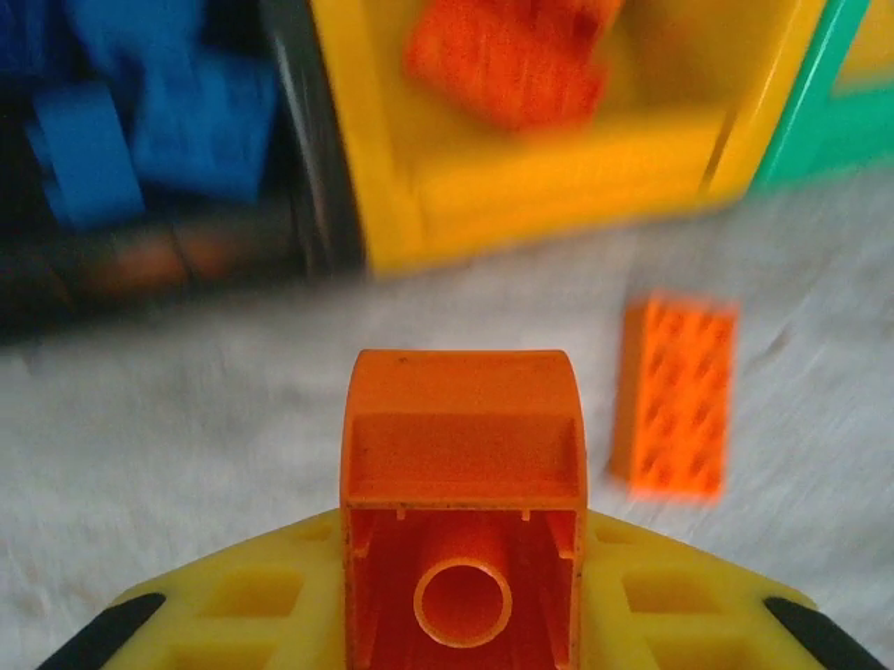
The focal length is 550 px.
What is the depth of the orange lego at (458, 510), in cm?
7.0
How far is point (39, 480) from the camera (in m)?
0.168
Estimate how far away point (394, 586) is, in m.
0.081
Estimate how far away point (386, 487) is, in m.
0.072
